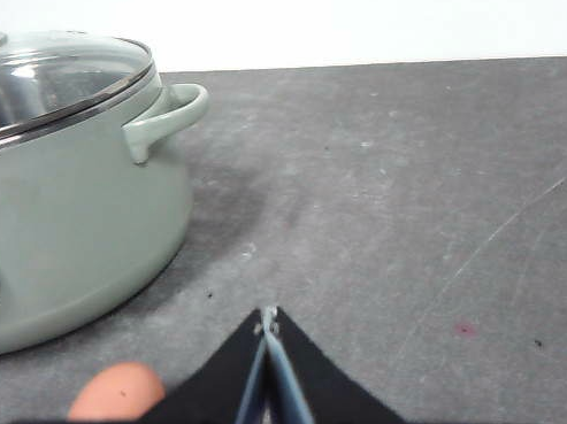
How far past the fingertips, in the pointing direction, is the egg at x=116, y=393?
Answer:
7.8 centimetres
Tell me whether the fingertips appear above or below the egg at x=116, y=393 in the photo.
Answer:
above
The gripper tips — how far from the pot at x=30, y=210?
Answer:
18.3 centimetres
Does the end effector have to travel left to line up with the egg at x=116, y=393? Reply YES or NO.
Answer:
YES
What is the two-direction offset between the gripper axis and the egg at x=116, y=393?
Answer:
left 6.9 centimetres / down 8.7 centimetres
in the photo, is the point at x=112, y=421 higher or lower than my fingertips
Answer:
lower
